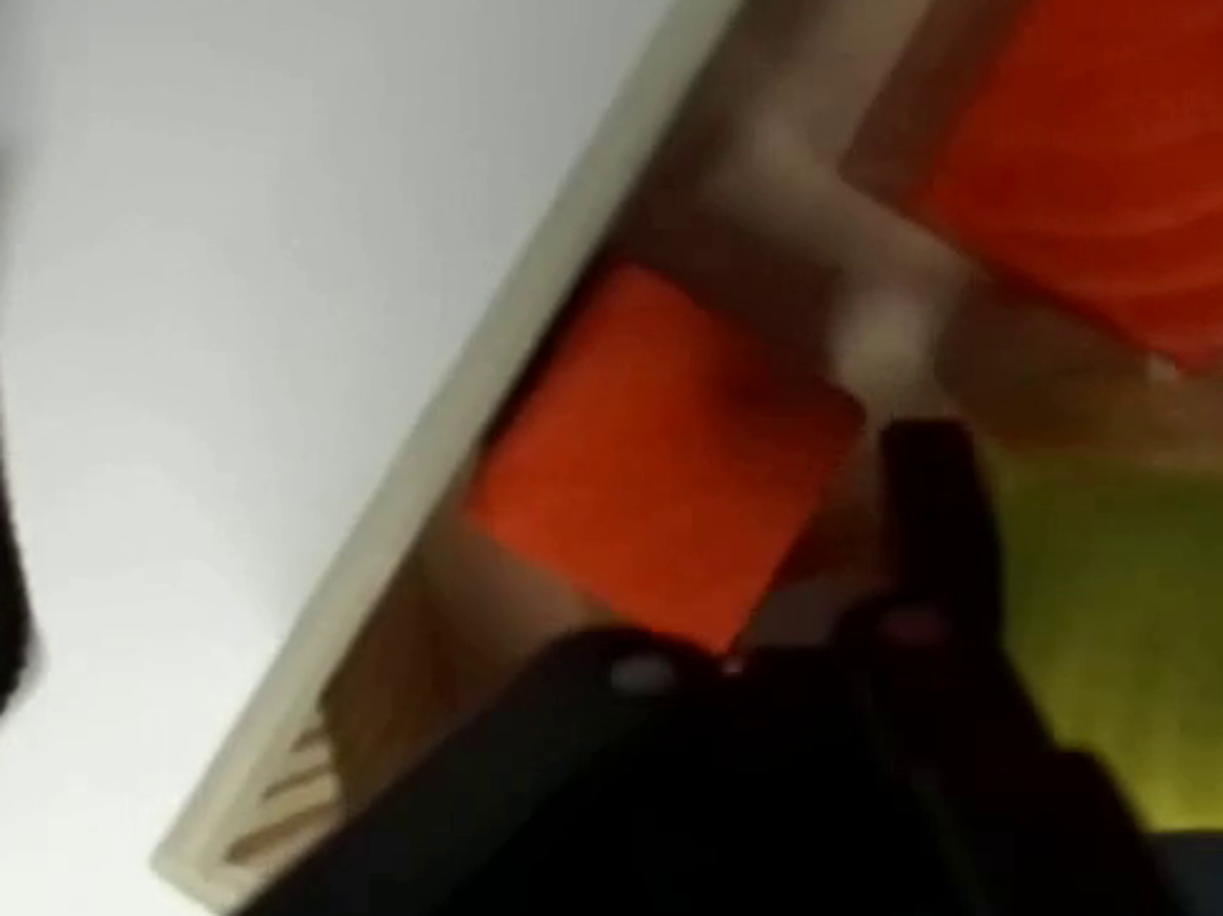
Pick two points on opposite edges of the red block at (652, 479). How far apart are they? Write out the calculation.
Physical span ~ 2.9 cm
Edges: (586, 589), (743, 332)
Span in the image = sqrt((743 - 586)**2 + (589 - 332)**2) = 301 px
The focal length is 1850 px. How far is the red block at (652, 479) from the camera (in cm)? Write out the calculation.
Depth = focal length * physical span / span in the image = 1850 * 2.9 / 301 = 17.8 cm
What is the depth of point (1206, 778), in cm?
14.6
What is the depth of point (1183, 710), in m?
0.147
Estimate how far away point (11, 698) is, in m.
0.206
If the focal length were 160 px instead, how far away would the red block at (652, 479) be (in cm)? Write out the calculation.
Depth = focal length * physical span / span in the image = 160 * 2.9 / 301 = 1.5 cm
